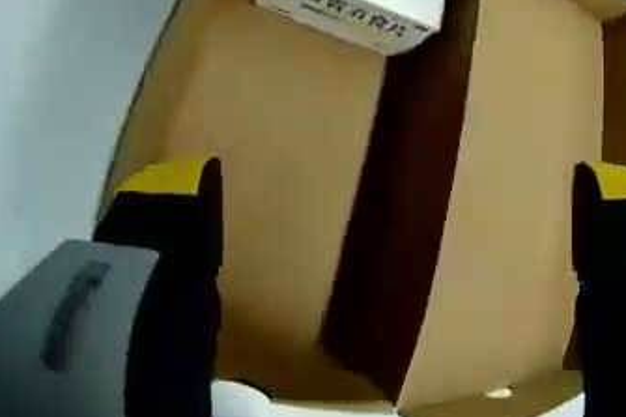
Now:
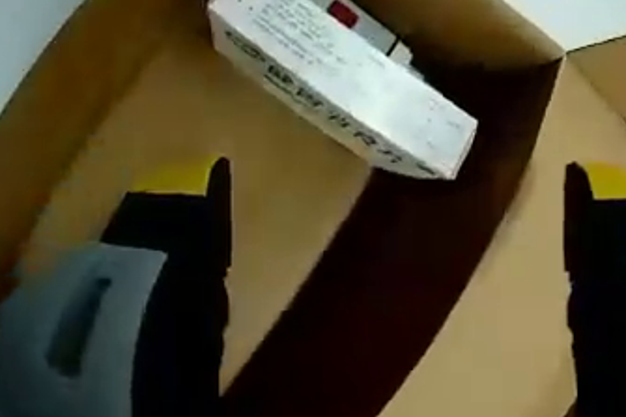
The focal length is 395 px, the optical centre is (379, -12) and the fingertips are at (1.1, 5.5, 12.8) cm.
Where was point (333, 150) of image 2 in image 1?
[357, 50]
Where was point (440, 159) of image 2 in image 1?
[428, 18]
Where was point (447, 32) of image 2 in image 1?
out of view
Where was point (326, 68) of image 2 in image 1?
out of view
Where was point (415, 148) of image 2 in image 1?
[412, 13]
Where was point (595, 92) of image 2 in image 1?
out of view
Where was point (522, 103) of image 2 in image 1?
out of view
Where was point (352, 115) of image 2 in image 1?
[367, 0]
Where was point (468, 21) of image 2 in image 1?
out of view
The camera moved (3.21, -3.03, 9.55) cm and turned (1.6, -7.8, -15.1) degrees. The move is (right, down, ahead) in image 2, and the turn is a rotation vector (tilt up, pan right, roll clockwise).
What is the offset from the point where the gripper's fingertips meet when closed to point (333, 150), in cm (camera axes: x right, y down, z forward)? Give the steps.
Match in image 1: (357, 50)
Lens distortion: too large to triangulate
Estimated depth ≈ 18.9 cm
Right of the camera ≈ -2.3 cm
Down from the camera ≈ 8.3 cm
From the fingertips = (right, down, depth) - fingertips = (-2.3, 8.3, 18.9) - (1.1, 5.5, 12.8) = (-3.4, 2.8, 6.1) cm
If I closed now, would that point be between the fingertips? no
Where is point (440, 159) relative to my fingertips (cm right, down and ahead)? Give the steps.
Match in image 1: (428, 18)
Lens distortion: too large to triangulate
Estimated depth ≈ 14.1 cm
Right of the camera ≈ 2.3 cm
Down from the camera ≈ 6.6 cm
From the fingertips = (right, down, depth) - fingertips = (2.3, 6.6, 14.1) - (1.1, 5.5, 12.8) = (1.2, 1.1, 1.3) cm
If I closed now, would that point be between the fingertips? maybe
